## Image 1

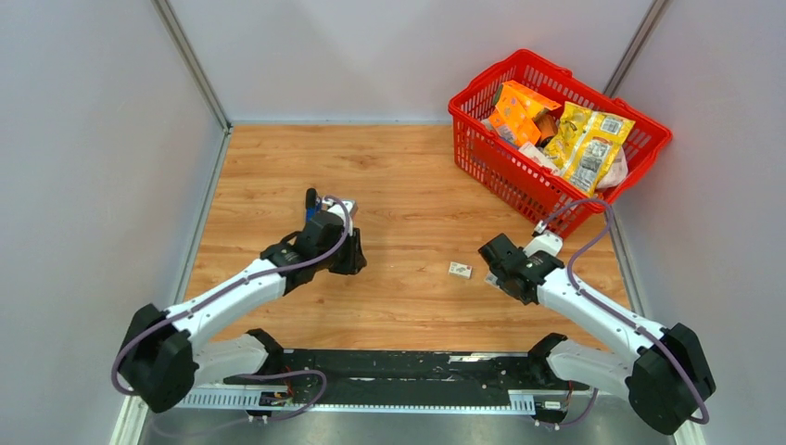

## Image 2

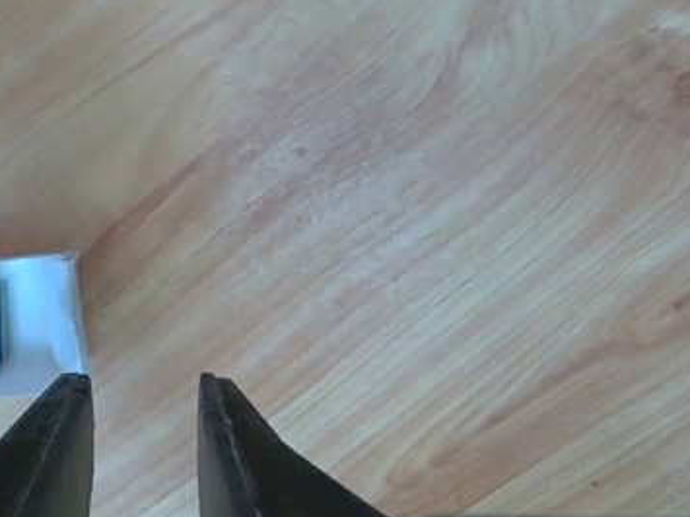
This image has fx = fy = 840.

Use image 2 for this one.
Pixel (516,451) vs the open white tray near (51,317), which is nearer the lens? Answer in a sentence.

Of pixel (516,451) and the open white tray near (51,317), the lower depth value goes to the open white tray near (51,317).

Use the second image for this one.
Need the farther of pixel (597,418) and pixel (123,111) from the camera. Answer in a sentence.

Comparing pixel (123,111) and pixel (597,418), the more distant object is pixel (597,418).

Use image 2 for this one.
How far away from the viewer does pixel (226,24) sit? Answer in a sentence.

Relative to the camera, pixel (226,24) sits at a depth of 0.185 m.

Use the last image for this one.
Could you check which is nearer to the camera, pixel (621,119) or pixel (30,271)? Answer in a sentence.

Between pixel (30,271) and pixel (621,119), the nearer to the camera turns out to be pixel (30,271).

